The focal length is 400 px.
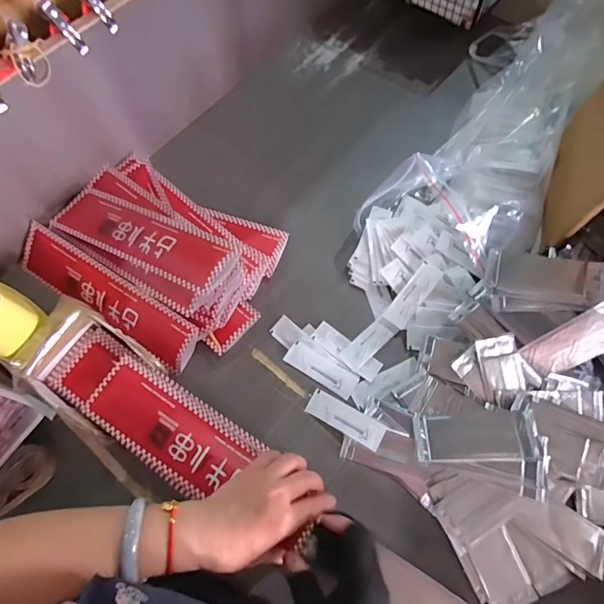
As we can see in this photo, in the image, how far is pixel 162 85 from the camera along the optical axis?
56.5cm

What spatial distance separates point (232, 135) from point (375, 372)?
0.44 metres

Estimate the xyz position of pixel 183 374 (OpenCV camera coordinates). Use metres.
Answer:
(-0.146, 0.089, 0.498)

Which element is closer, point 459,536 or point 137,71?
point 459,536

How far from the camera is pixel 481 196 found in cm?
54.3

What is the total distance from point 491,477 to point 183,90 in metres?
0.64

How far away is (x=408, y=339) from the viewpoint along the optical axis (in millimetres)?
510

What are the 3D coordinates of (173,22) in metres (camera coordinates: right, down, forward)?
(-0.165, -0.358, 0.519)

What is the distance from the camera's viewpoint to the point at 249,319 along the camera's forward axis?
0.52 meters

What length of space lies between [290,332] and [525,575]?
354 millimetres

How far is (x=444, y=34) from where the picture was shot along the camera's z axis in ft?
2.33

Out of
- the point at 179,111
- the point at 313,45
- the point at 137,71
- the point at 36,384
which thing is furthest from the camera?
the point at 313,45

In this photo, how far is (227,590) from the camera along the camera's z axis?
1.381 ft

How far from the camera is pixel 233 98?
66.6 cm

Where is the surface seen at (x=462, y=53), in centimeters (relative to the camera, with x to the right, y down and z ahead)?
(27.8, -43.0, 70.1)

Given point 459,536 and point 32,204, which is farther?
point 32,204

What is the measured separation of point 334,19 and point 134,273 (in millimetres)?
604

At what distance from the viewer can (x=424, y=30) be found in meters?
0.72

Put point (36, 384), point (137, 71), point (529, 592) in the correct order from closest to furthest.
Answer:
point (529, 592)
point (36, 384)
point (137, 71)

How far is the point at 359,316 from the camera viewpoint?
1.725 ft

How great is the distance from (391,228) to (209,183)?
0.29m

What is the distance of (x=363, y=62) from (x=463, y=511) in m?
0.70

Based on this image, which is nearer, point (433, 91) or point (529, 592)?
point (529, 592)
